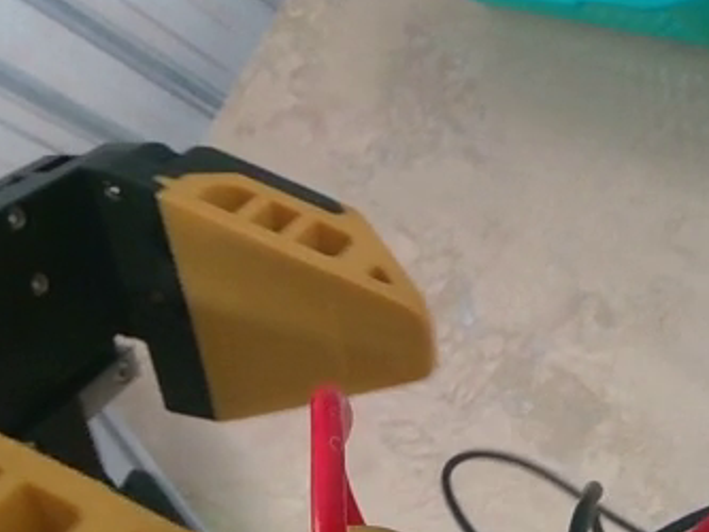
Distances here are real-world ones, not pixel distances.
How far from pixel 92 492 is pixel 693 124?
40.1 cm

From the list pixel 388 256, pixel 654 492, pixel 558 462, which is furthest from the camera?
pixel 558 462

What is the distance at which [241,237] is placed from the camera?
0.549 feet

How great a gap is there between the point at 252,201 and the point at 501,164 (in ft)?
1.144

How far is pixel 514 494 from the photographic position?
42.8 centimetres

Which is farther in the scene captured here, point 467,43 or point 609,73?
point 467,43

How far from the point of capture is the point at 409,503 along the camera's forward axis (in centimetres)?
46.5

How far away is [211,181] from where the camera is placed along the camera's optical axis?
0.179 metres

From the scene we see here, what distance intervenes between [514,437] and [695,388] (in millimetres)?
95

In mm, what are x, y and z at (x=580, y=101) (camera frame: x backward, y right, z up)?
(-484, 129, 95)

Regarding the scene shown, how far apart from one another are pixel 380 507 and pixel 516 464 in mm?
89

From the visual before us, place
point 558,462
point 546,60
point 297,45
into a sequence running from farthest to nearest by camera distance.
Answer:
point 297,45
point 546,60
point 558,462

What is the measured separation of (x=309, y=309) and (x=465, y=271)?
1.099ft

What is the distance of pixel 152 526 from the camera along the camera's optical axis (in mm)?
104

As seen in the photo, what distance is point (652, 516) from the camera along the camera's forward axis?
1.254 feet

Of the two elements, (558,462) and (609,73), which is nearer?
(558,462)

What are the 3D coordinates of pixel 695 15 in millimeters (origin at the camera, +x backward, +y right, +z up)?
(-391, 158, 116)

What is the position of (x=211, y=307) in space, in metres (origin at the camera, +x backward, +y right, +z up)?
(-0.180, -0.031, -0.009)

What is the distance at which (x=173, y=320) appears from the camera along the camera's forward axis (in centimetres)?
18.7

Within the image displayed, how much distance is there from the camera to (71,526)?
105 mm

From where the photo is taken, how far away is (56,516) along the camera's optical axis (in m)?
0.107

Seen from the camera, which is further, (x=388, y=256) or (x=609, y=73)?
(x=609, y=73)

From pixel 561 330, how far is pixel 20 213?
13.06 inches
